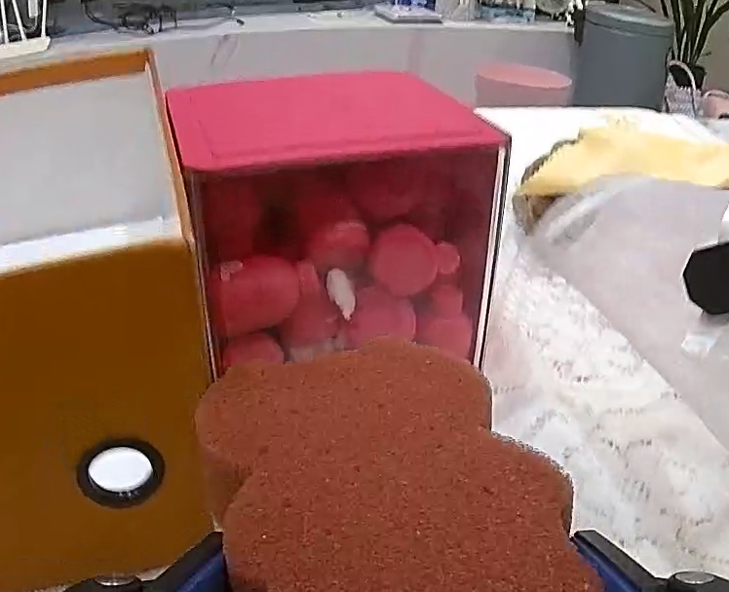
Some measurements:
nearer to lens (the spot at pixel (13, 5) / the spot at pixel (238, 332)) ... The spot at pixel (238, 332)
the spot at pixel (107, 511) ↔ the spot at pixel (95, 191) distance ... 11 in
estimated depth of the spot at pixel (81, 342) ... 7 in
